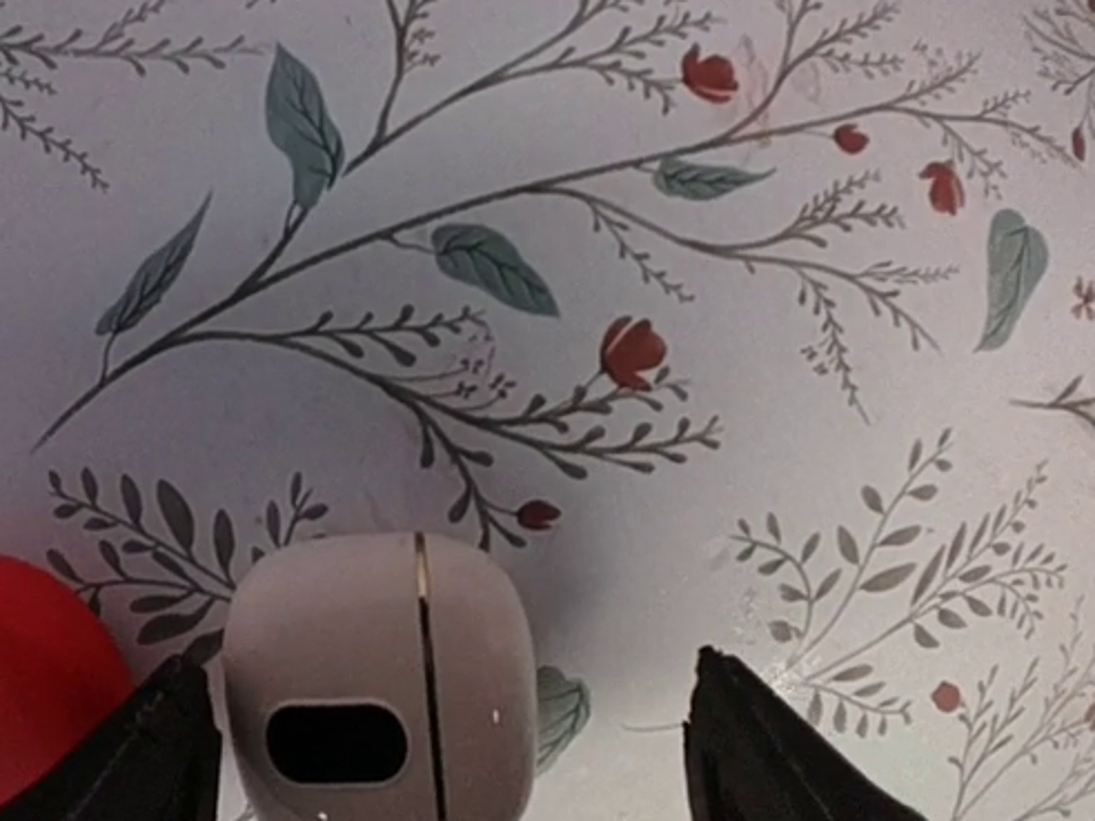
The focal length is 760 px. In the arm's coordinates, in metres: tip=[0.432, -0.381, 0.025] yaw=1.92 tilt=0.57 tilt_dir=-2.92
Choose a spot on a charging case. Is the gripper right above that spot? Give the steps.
Charging case: pixel (379, 659)
Going straight down, the gripper lands at: (452, 699)
Gap right in the picture: about -0.010 m
Gap up in the picture: about 0.007 m
Picture right, in the arm's axes = (cos(yaw), sin(yaw)) = (cos(1.92), sin(1.92)) = (-0.342, 0.940)
Picture up, in the arm's axes = (-sin(yaw), cos(yaw)) = (-0.940, -0.342)
Move = gap right * picture right + gap up * picture up = -0.010 * (-0.342, 0.940) + 0.007 * (-0.940, -0.342) = (-0.003, -0.012) m
New position = tip + move = (0.432, -0.381) + (-0.003, -0.012) = (0.429, -0.393) m
Distance to move = sqrt((-0.003)^2 + (-0.012)^2) = 0.012 m
Lined up (within 0.02 m)? 0.012 < 0.02, so yes
